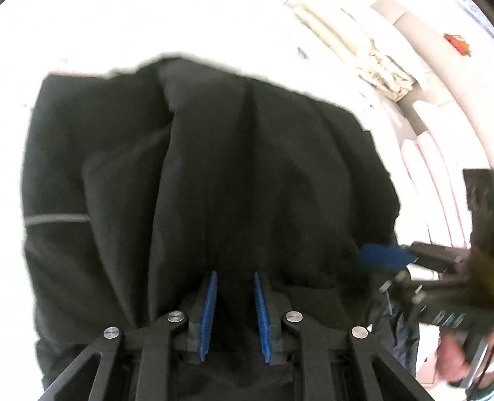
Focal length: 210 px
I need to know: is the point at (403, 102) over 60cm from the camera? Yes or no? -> Yes
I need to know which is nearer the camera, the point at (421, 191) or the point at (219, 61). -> The point at (219, 61)
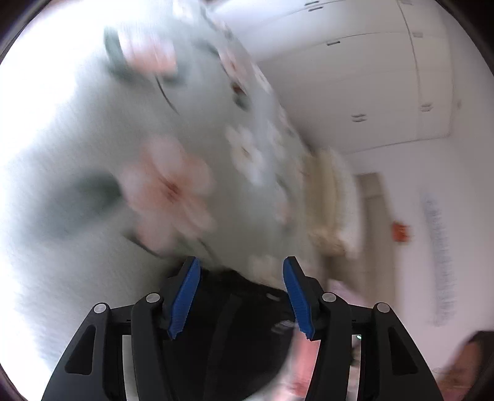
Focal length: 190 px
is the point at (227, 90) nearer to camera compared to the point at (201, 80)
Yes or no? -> No
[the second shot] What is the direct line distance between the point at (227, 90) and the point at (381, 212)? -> 155.9cm
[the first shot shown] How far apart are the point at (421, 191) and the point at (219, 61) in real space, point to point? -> 68.0cm
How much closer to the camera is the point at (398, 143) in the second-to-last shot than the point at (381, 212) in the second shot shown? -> 76.5cm
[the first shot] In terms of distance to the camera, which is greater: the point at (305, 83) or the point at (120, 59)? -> The point at (305, 83)
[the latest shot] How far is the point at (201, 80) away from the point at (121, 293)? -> 49.5cm
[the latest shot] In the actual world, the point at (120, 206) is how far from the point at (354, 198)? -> 132.2cm
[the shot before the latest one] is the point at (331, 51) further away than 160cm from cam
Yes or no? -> No
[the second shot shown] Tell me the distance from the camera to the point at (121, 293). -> 20.3cm
